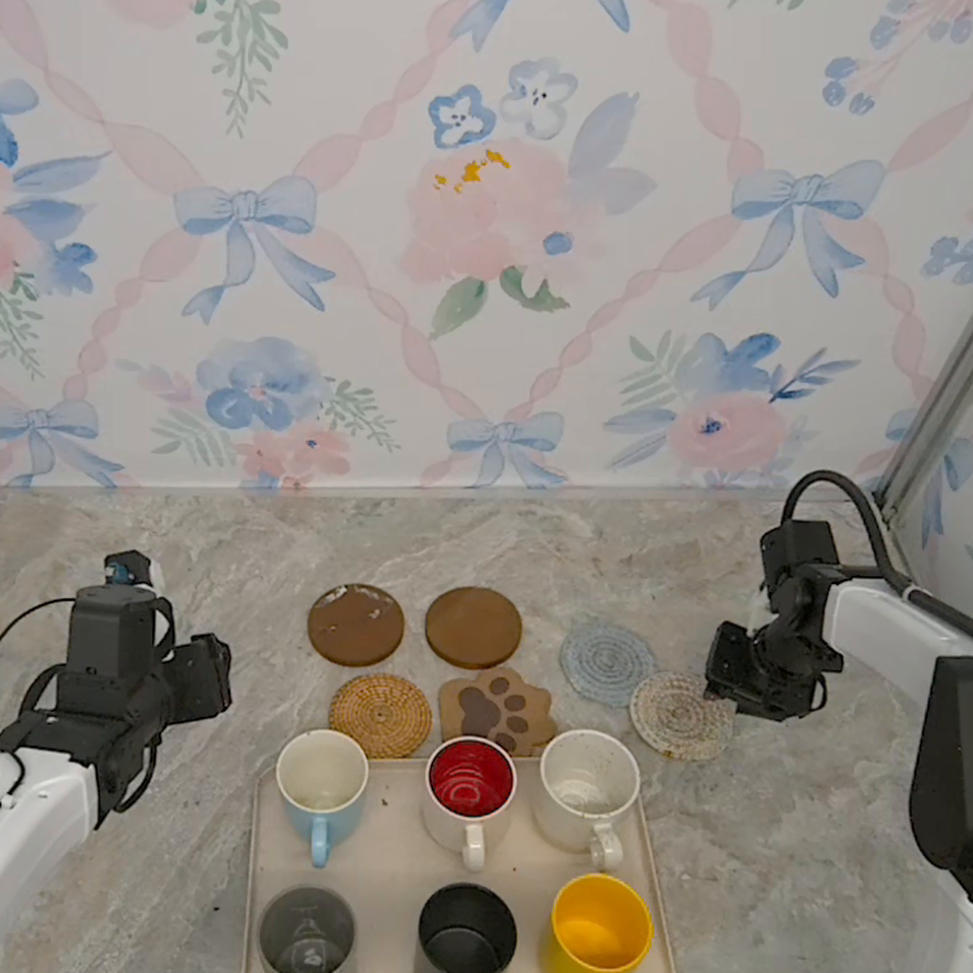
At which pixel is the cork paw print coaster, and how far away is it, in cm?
(502, 705), 103.3 cm
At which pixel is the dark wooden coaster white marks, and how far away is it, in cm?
(354, 625), 110.1 cm
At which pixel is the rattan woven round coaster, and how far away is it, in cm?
(388, 716), 102.2 cm
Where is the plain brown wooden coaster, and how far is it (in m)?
(470, 626), 1.105 m
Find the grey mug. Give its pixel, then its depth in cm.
(308, 942), 84.2 cm
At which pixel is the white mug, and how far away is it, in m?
(591, 778), 0.935 m
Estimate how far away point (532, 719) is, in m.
1.02
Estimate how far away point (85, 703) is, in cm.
67.7
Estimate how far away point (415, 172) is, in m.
0.95
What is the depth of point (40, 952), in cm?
87.3
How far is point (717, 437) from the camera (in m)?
1.20
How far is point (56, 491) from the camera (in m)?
1.24
